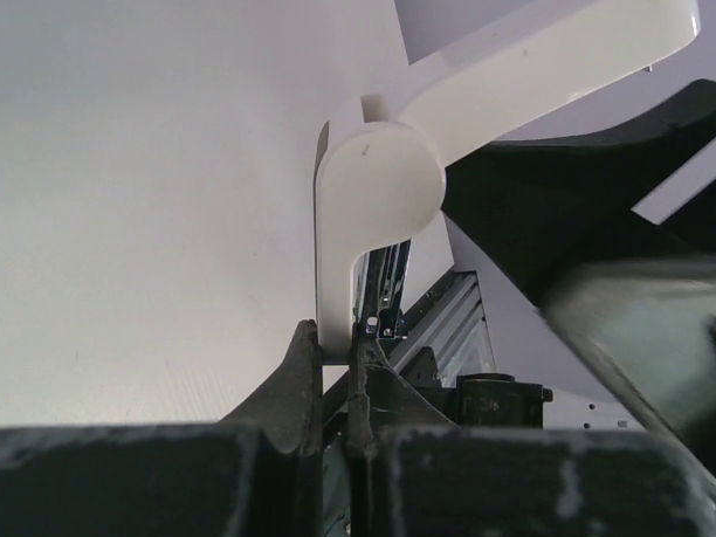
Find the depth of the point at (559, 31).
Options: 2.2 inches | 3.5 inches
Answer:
3.5 inches
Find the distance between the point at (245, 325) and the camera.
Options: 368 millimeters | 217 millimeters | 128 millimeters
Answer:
368 millimeters
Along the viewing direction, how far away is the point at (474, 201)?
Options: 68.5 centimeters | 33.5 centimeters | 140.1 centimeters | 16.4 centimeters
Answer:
16.4 centimeters
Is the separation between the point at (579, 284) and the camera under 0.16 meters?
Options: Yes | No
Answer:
Yes
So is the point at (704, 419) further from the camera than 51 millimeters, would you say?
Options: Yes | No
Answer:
Yes
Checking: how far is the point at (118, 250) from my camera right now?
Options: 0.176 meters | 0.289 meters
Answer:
0.289 meters
